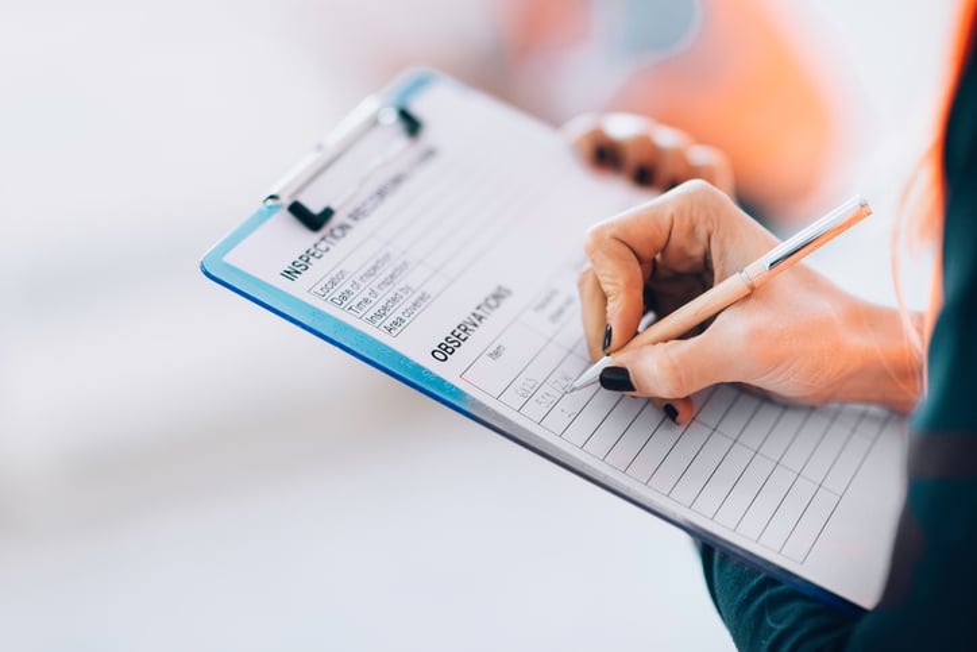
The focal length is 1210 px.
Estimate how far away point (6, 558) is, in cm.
70.4
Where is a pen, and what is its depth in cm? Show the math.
Pixel: (740, 282)
Edge pixels: (570, 390), (867, 204)
Span in the image = sqrt((867 - 570)^2 + (390 - 204)^2) = 350 px
True span ≈ 13.3 cm
Depth = focal length * true span / span in the image = 1210 * 13.3 / 350 = 46.0 cm
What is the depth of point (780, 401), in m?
0.502
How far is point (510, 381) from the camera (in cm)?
47.3
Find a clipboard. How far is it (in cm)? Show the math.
Pixel: (509, 346)
Edge pixels: (304, 162), (887, 562)
Span in the image = sqrt((887 - 304)^2 + (562 - 162)^2) = 707 px
True span ≈ 28.7 cm
Depth = focal length * true span / span in the image = 1210 * 28.7 / 707 = 49.1 cm
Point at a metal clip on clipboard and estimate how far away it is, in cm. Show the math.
Pixel: (336, 150)
Edge pixels: (286, 208), (402, 107)
Span in the image = sqrt((402 - 286)^2 + (208 - 107)^2) = 154 px
True span ≈ 6.9 cm
Depth = focal length * true span / span in the image = 1210 * 6.9 / 154 = 54.2 cm
